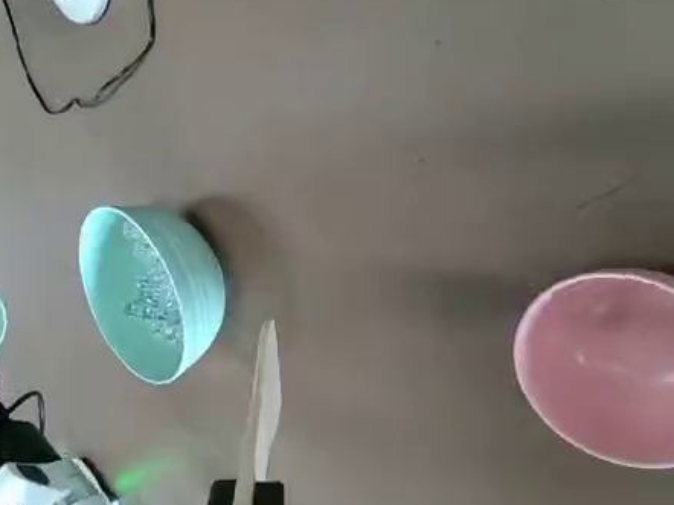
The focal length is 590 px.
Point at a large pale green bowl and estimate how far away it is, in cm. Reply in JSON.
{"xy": [112, 272], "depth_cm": 69.8}
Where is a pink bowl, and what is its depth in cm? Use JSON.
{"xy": [630, 363], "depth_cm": 36.8}
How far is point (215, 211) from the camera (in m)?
0.64
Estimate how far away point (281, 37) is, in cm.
49.6
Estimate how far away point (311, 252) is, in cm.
55.5
